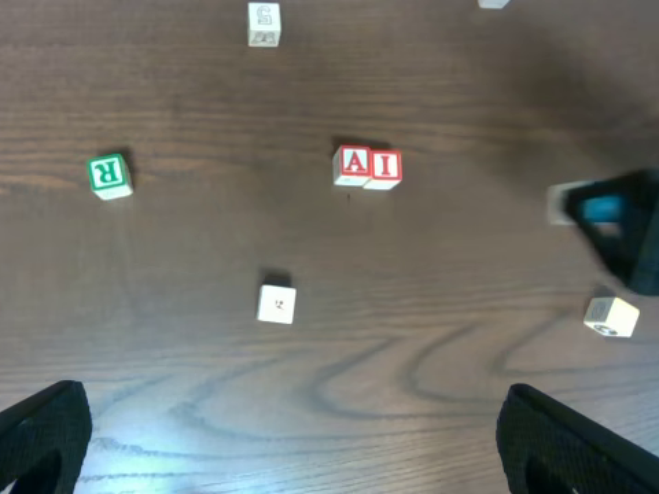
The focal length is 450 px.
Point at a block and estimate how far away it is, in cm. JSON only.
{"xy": [611, 314], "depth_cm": 43.7}
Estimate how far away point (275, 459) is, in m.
0.401
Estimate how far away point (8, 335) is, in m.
0.385
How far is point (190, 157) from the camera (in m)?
0.431
